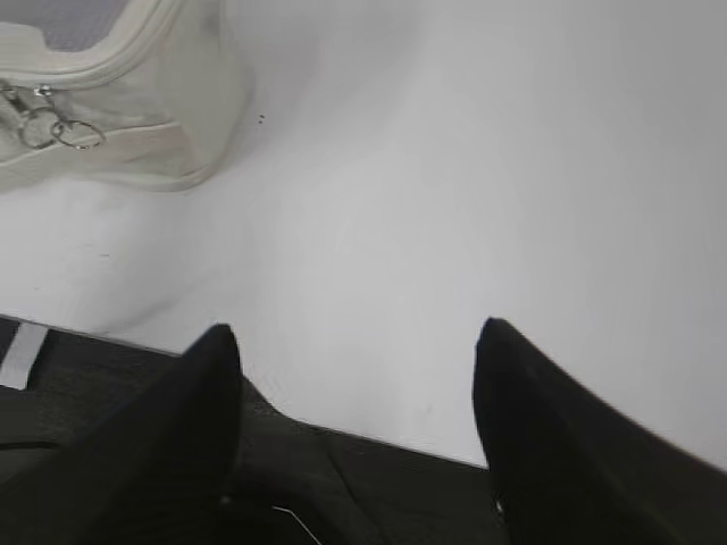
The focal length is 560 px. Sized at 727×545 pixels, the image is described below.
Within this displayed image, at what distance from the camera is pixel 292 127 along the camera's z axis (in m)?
0.453

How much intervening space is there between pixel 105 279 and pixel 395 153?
0.238 m

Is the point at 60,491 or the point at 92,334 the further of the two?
the point at 92,334

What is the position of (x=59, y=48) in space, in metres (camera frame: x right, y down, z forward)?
(-0.169, -0.112, 0.310)

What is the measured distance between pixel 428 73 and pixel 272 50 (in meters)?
0.137

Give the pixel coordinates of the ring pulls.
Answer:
(51,125)

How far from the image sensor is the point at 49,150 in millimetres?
359

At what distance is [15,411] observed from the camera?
1084mm

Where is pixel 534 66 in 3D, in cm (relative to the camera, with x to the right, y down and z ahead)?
(13.9, -15.3, 46.2)

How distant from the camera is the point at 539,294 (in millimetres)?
388

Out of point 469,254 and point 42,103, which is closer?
point 42,103

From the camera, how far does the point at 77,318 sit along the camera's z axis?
0.402m

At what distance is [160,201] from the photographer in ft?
1.422

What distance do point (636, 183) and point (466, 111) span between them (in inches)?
5.47

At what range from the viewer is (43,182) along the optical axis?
446mm

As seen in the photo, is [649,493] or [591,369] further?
[591,369]

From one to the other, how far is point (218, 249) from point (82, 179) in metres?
0.130

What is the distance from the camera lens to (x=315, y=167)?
17.23 inches
